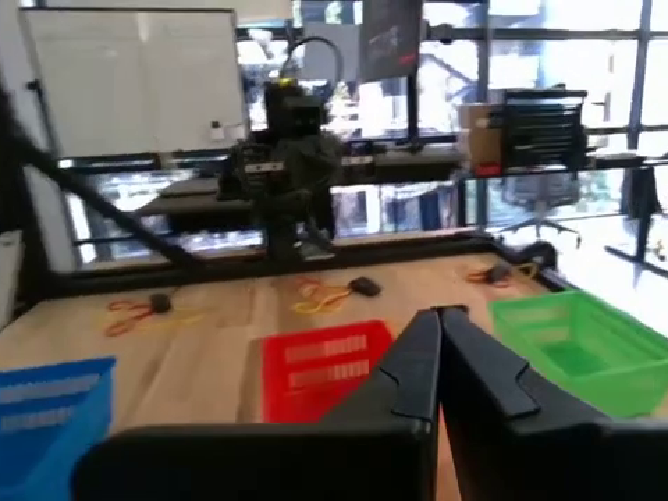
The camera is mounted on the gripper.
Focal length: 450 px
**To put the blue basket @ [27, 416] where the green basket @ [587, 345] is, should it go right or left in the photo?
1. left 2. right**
2

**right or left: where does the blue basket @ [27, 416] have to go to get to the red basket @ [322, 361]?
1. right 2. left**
1

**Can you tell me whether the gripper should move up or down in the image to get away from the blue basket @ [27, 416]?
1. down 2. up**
2

